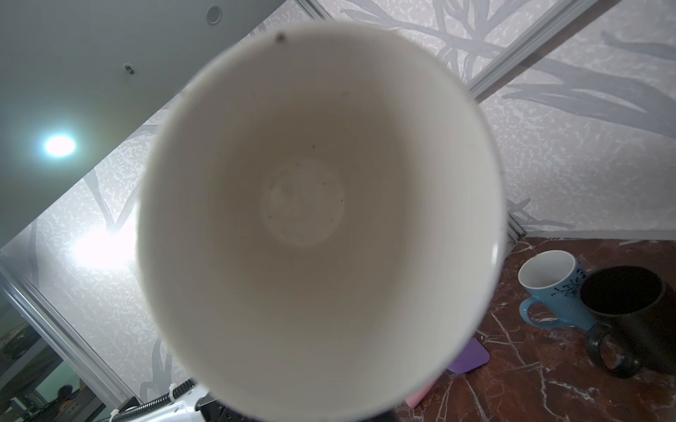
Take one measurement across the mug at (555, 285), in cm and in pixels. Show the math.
Physical size ≈ 12.3 cm
Edges: (554, 250), (558, 327)
Size in the image = √((558 - 554)² + (327 - 250)²) = 77 px
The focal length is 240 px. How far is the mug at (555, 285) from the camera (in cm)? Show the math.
Distance from the camera = focal length · physical size / size in the image = 240 · 12.3 / 77 = 38.3 cm
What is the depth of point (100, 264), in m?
0.612
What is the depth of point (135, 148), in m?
0.634
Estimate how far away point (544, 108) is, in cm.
43.9
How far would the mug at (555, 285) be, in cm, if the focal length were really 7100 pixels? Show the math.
Distance from the camera = focal length · physical size / size in the image = 7100 · 12.3 / 77 = 1134.2 cm
